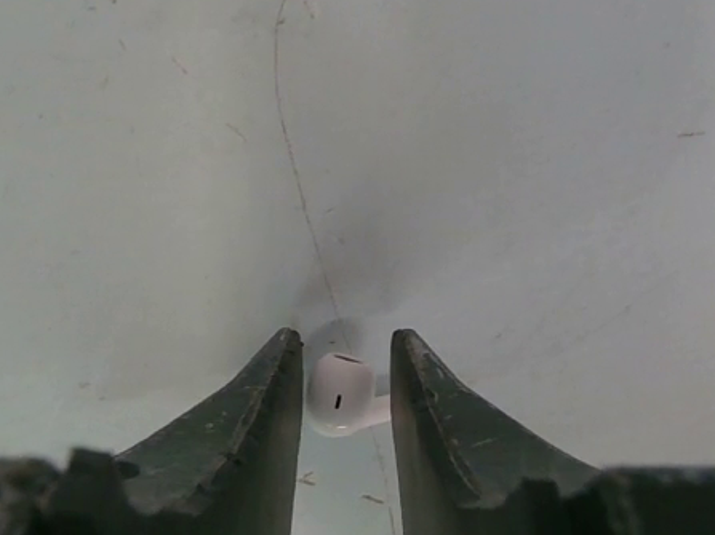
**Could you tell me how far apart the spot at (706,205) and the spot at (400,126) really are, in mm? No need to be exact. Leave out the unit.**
97

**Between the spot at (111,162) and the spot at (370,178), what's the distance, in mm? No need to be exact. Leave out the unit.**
53

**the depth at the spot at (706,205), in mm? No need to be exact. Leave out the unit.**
190

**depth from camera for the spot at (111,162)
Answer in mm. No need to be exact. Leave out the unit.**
127

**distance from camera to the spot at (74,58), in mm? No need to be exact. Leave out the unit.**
120

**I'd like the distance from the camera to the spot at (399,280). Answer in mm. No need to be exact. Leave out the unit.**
156

